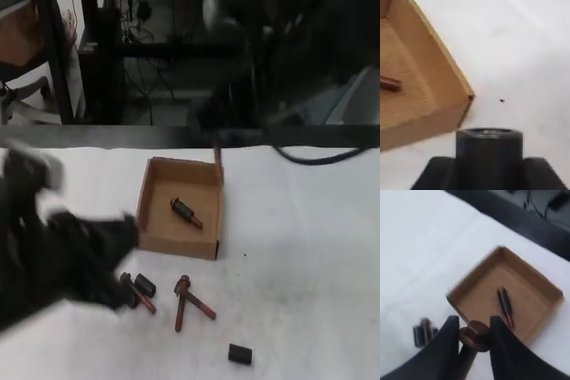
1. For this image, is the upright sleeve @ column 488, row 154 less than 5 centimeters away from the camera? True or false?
False.
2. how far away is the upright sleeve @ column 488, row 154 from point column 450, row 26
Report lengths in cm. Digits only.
35.8
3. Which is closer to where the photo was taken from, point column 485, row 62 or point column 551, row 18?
point column 485, row 62
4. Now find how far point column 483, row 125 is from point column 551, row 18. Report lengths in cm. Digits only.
19.7
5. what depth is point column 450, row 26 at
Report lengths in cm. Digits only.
45.7
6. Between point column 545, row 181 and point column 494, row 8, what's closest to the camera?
point column 545, row 181
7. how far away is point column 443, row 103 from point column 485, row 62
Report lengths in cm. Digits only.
8.1
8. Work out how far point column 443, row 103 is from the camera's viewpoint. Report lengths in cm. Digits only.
37.2
